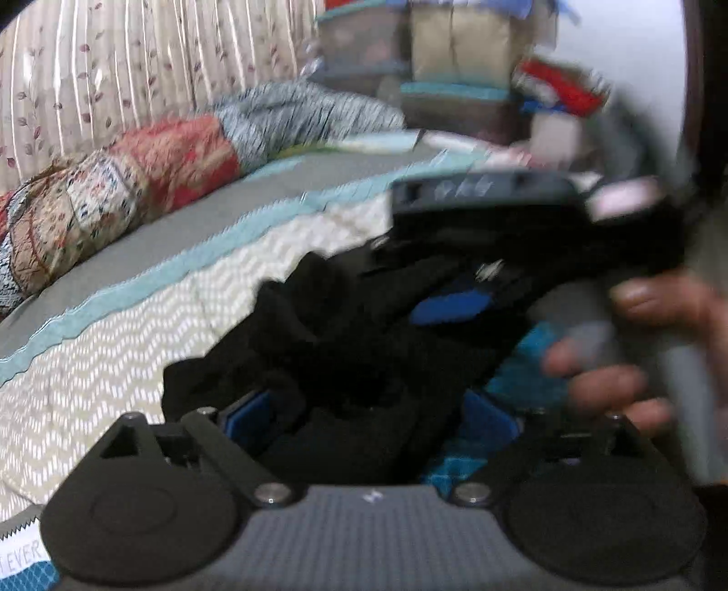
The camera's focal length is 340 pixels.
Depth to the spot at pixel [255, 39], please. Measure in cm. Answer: Estimated at 103.3 cm.
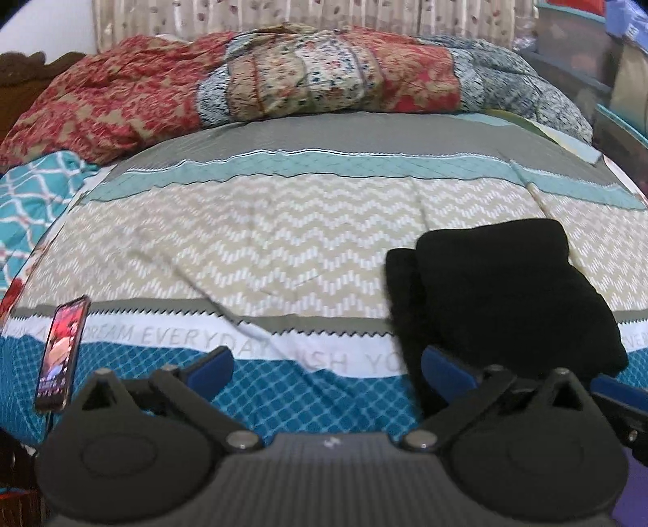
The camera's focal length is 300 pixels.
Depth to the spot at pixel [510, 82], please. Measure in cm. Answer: Estimated at 61.8 cm.
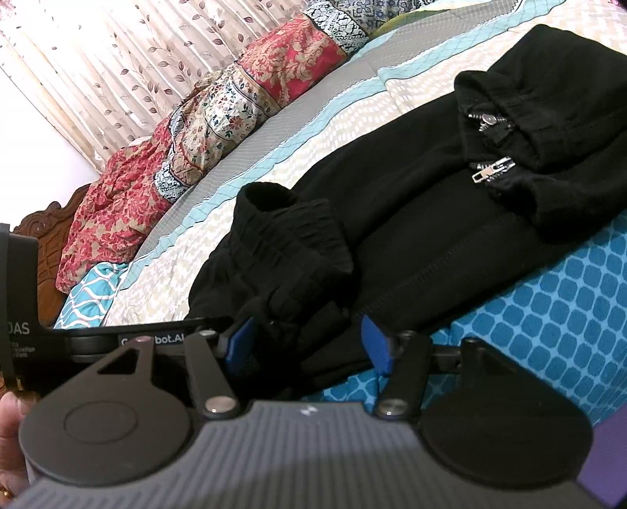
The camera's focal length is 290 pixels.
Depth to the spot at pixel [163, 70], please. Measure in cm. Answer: Estimated at 109.7 cm.
